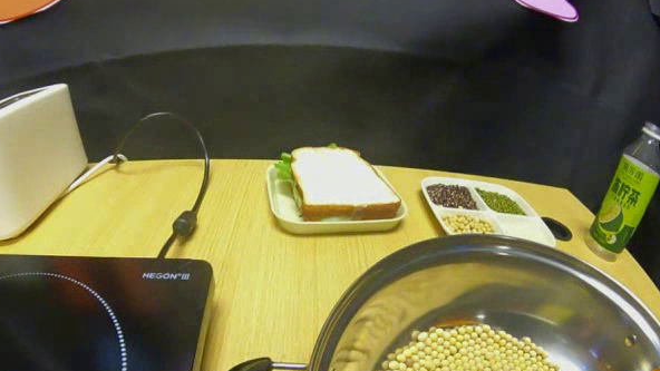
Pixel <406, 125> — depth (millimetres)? That's 603 millimetres.
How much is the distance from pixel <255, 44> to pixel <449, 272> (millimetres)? Roughly 463 millimetres in a straight line.
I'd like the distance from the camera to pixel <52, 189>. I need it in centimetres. 34.6 centimetres.
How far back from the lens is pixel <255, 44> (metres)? It's roughly 0.504 metres from the lens.
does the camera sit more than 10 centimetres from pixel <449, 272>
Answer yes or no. Yes
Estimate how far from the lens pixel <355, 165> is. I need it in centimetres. Around 41.5 centimetres.
